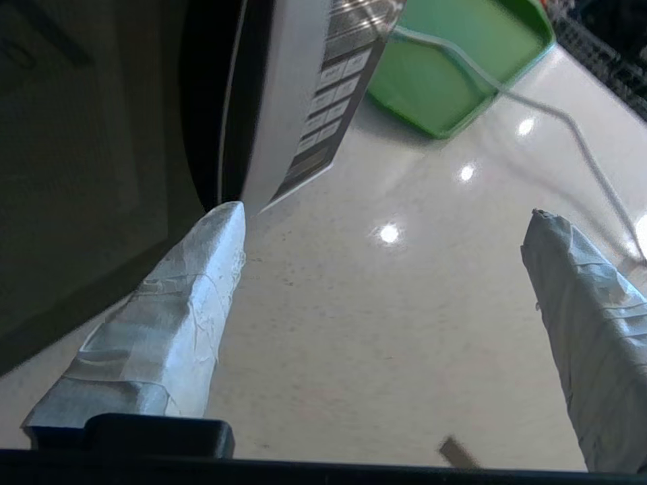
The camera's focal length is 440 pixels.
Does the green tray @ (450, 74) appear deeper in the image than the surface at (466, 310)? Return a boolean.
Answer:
true
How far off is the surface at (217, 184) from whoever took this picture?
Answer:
20.1 centimetres
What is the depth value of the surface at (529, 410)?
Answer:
34.1 centimetres
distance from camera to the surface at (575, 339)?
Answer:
9.0 centimetres
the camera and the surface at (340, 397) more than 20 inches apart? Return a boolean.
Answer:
false
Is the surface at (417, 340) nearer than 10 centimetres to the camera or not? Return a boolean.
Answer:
false
